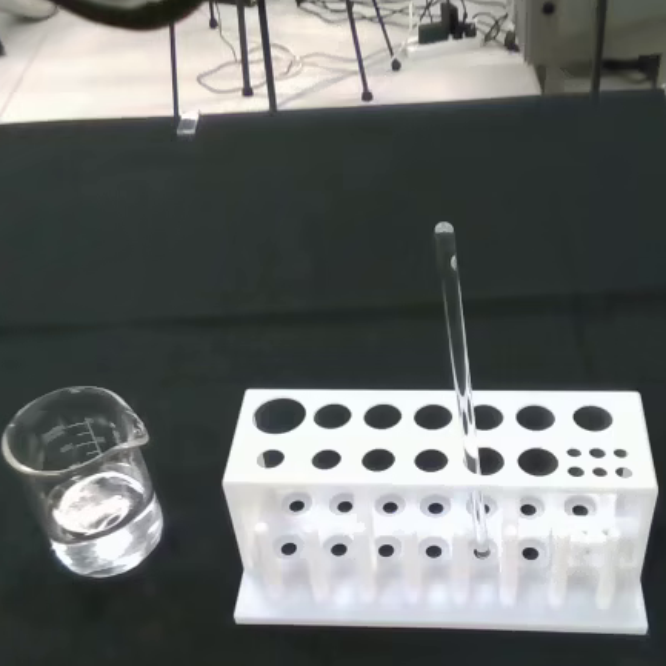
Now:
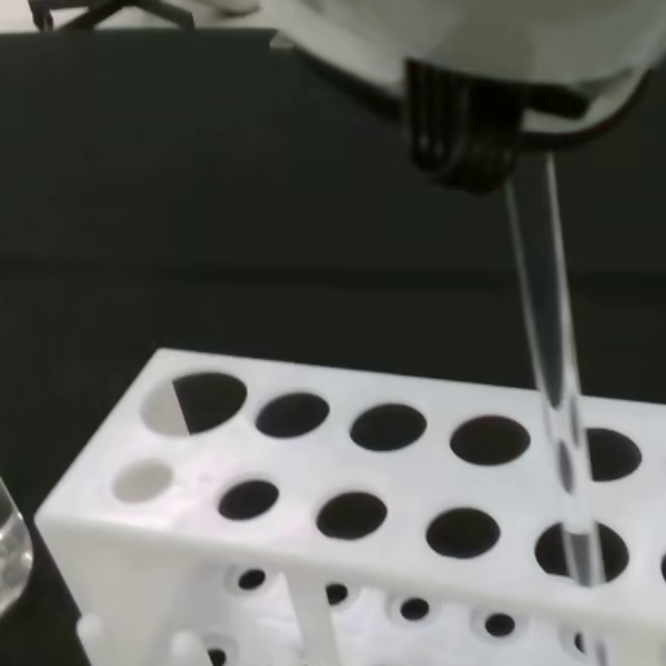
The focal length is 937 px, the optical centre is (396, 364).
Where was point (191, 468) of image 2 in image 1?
[292, 448]
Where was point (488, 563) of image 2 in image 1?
[445, 471]
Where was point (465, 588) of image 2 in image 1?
[438, 483]
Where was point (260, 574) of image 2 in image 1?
[301, 503]
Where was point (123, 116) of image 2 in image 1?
[86, 200]
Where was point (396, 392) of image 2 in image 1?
[382, 398]
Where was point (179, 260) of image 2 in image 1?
[176, 315]
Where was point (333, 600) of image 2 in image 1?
[345, 510]
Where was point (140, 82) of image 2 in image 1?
[87, 169]
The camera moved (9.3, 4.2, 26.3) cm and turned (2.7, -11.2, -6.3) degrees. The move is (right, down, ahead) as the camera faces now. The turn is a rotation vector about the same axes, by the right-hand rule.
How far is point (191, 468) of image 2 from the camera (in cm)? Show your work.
Match in image 1: (292, 448)
Lens distortion: small
With the camera's turn undone = (292, 448) rotated by (-2.7, 11.2, 6.3) degrees = (464, 491)
Parallax in x = 464 - 191 = 273 px
Pixels from centre = 464 - 396 = 68 px
Depth = (focal length * move right - pixels from centre * move ahead) / parallax = (937 * 9.3 - 68 * 26.3) / 273 = (8714.1 - 1788.4) / 273 = 6925.7 / 273 = 25.4 cm
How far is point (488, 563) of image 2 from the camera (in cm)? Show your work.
Match in image 1: (445, 471)
Lens distortion: small
With the camera's turn undone = (445, 471) rotated by (-2.7, 11.2, 6.3) degrees = (618, 535)
Parallax in x = 618 - 488 = 130 px
Pixels from centre = 618 - 396 = 222 px
Depth = (focal length * move right - pixels from centre * move ahead) / parallax = (937 * 9.3 - 222 * 26.3) / 130 = (8714.1 - 5838.6) / 130 = 2875.5 / 130 = 22.1 cm
